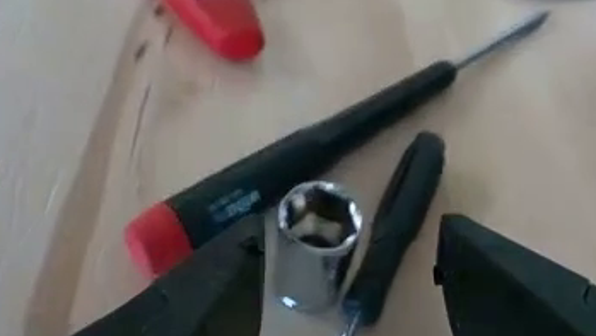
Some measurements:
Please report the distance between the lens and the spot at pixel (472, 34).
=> It's 194 millimetres away.
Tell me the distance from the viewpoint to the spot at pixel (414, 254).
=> Depth: 136 millimetres.
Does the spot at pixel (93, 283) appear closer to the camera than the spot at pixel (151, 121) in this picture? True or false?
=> True
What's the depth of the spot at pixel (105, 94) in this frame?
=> About 162 millimetres.
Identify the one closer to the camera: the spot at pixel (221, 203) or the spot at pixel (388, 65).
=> That would be the spot at pixel (221, 203).
